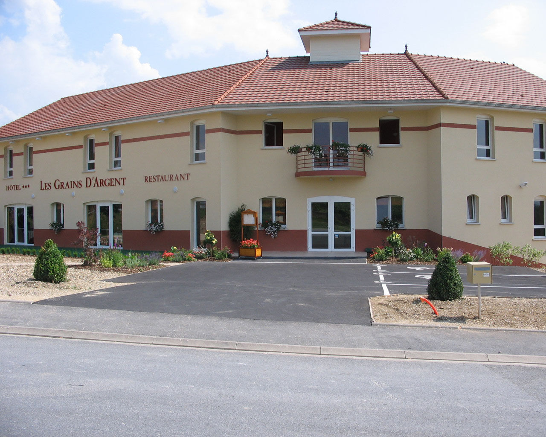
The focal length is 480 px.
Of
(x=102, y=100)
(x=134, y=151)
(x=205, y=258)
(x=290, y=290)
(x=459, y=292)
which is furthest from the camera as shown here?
(x=102, y=100)

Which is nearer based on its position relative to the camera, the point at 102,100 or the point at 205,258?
the point at 205,258

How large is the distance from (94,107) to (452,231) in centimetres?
1962

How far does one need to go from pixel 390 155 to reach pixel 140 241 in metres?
12.1

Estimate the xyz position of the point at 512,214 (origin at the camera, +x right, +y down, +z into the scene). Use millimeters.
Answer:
(10144, -172, 20422)

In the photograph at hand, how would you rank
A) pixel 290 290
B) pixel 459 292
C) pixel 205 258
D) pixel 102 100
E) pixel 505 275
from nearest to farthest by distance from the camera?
1. pixel 459 292
2. pixel 290 290
3. pixel 505 275
4. pixel 205 258
5. pixel 102 100

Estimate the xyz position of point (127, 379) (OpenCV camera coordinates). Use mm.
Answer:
(-1746, 1935, 5785)

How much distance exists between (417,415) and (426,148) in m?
17.4

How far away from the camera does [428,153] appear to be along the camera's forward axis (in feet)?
67.8

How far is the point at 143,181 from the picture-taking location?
2262 cm

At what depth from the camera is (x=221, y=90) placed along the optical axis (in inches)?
851

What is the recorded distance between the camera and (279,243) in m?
21.2

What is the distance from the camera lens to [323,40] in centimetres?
2377

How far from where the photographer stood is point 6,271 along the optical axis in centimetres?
1516

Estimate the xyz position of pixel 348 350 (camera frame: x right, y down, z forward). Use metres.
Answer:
(1.13, 1.98, 7.21)

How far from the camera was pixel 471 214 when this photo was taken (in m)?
20.3

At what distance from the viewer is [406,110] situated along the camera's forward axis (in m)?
20.6

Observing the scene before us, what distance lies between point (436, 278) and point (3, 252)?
2158 centimetres

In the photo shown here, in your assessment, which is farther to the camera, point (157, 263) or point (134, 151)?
point (134, 151)

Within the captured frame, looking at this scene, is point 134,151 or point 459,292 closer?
point 459,292

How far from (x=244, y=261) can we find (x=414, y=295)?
884 cm

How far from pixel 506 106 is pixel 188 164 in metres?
13.6

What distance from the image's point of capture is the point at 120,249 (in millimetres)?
20953
